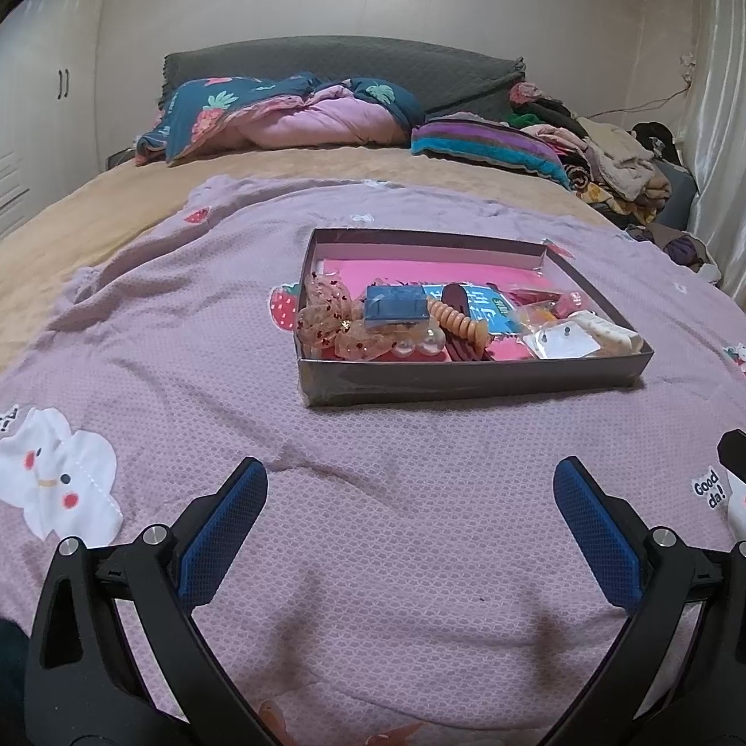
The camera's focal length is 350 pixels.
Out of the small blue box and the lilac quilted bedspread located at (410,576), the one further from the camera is the small blue box.
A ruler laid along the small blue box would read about 4.2 centimeters.
